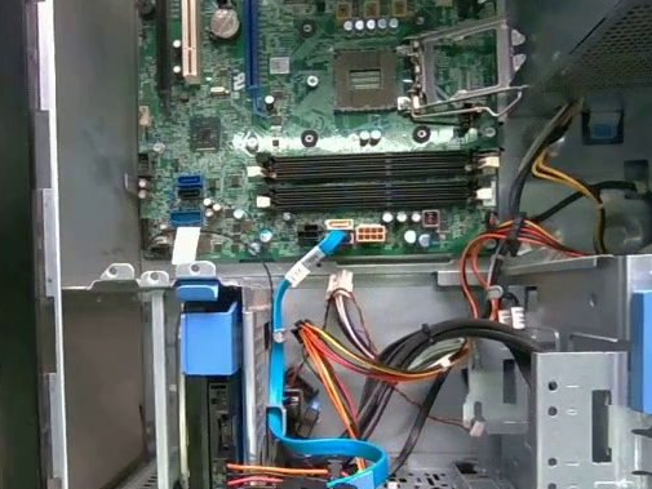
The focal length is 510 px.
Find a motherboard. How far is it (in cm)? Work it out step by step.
Position in the image: (359, 109)
Opposite edges: (140, 126), (499, 126)
Apparent size = 499 − 140 = 359 px
Physical size ≈ 24.3 cm
Distance from the camera = focal length × physical size / apparent size = 510 × 24.3 / 359 = 34.5 cm
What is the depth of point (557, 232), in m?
0.34
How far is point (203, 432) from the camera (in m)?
0.22
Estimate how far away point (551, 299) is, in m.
0.26
